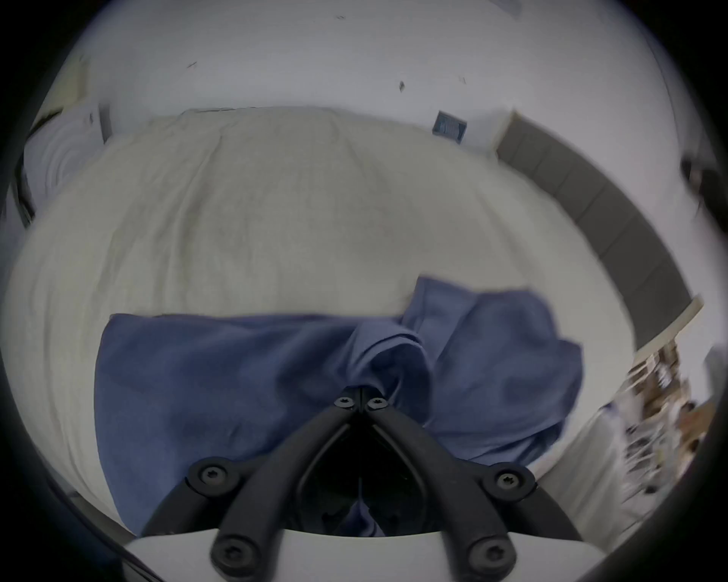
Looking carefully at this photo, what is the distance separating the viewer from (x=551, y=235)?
0.45m

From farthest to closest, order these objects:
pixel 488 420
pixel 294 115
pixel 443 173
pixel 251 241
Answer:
1. pixel 294 115
2. pixel 443 173
3. pixel 251 241
4. pixel 488 420

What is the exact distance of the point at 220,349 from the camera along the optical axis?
0.12 metres

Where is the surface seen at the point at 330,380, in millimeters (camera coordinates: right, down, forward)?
(-23, 60, 136)

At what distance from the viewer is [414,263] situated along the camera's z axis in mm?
235

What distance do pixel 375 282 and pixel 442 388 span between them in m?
0.11

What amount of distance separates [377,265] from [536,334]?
21.6cm

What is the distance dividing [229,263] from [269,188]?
5.10 inches

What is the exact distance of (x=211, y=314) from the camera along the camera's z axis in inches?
5.66

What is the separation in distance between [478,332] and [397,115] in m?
1.08

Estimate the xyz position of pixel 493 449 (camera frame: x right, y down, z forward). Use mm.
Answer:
(109, 133, 128)

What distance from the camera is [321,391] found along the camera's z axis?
5.15 inches

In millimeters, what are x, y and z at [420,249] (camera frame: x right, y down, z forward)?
(67, -51, 251)

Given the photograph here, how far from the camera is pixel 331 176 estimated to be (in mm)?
291

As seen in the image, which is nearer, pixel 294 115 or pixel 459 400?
pixel 459 400

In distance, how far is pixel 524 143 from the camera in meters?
0.67

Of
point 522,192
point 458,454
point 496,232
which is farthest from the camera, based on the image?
point 522,192

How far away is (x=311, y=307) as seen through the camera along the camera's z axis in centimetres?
17.4

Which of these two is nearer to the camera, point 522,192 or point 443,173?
point 443,173

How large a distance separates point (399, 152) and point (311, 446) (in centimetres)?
54.3

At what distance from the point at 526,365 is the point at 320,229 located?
0.28 m

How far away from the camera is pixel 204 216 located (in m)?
0.19

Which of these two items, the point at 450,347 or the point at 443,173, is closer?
the point at 450,347
